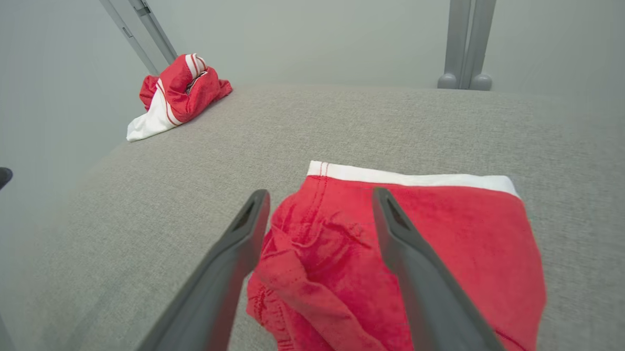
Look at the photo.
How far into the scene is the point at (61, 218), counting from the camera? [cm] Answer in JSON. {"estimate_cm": 35}
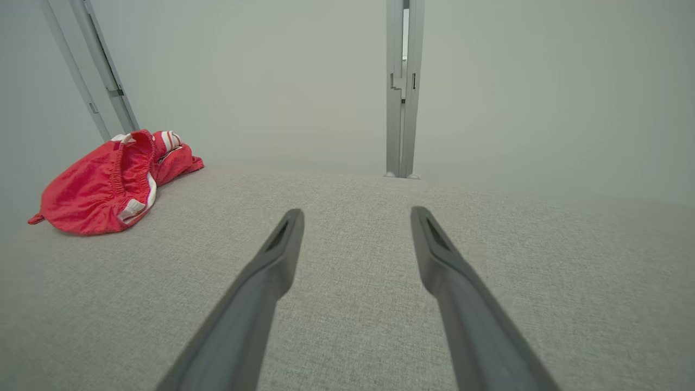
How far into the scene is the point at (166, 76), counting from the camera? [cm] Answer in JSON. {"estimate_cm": 87}
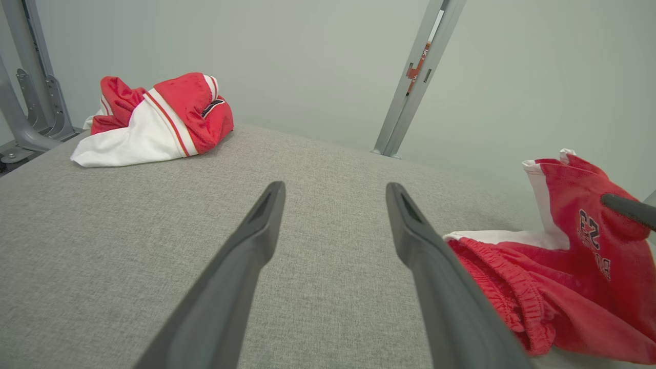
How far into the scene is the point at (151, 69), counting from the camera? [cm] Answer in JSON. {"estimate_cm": 67}
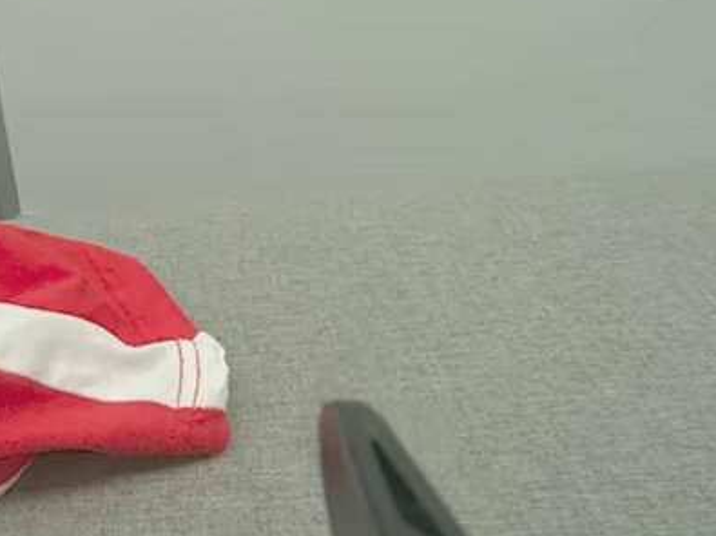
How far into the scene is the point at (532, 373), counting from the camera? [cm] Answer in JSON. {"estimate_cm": 31}
